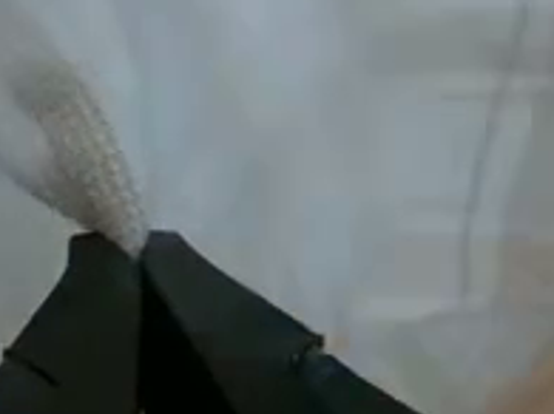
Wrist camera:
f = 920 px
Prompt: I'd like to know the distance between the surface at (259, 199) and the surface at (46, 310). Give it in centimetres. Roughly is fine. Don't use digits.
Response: Twenty-eight centimetres.

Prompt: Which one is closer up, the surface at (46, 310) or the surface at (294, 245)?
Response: The surface at (46, 310).

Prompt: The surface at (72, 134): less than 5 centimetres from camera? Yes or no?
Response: No.

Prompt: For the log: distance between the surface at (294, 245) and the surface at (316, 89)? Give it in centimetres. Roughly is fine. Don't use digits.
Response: Six centimetres.

